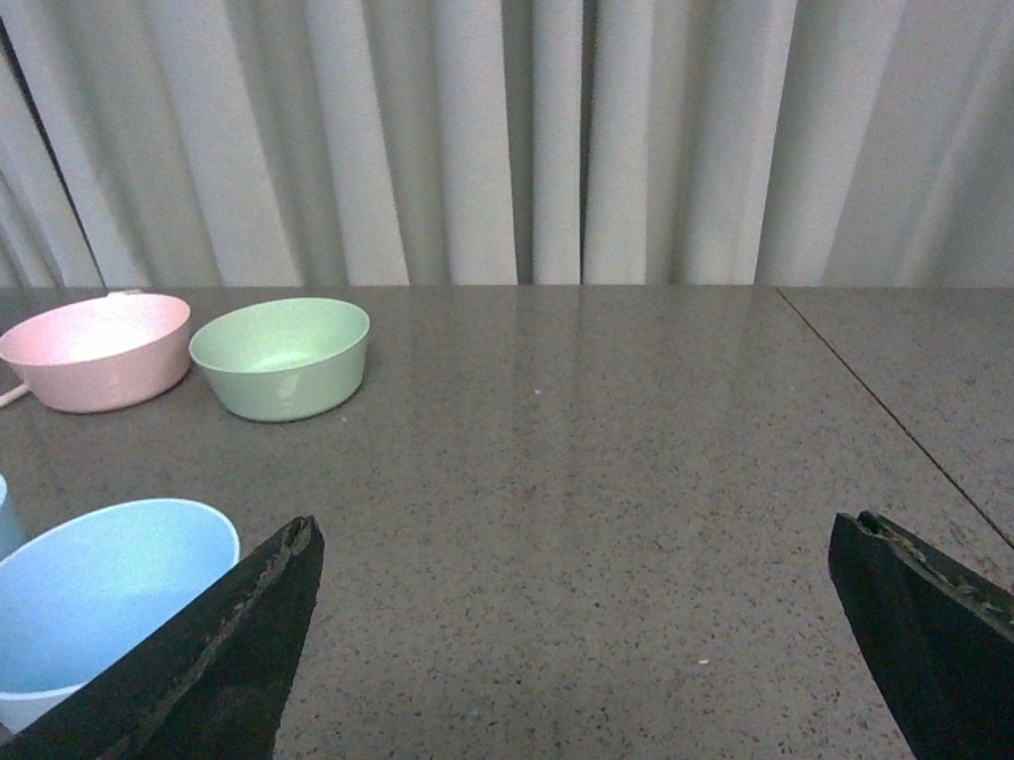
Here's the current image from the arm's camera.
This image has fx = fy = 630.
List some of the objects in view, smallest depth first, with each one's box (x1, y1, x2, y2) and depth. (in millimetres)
- light blue cup: [0, 499, 239, 732]; 221 mm
- light blue cup: [0, 475, 25, 560]; 230 mm
- light green bowl: [190, 298, 369, 421]; 480 mm
- pink bowl: [0, 293, 190, 413]; 483 mm
- white curtain: [0, 0, 1014, 287]; 576 mm

